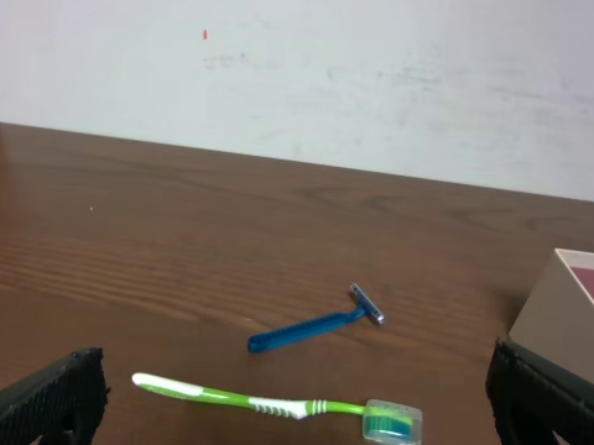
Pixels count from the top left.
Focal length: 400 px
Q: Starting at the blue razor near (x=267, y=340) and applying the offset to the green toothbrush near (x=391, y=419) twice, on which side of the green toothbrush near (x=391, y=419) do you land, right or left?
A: right
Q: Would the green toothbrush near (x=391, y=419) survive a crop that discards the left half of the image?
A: yes
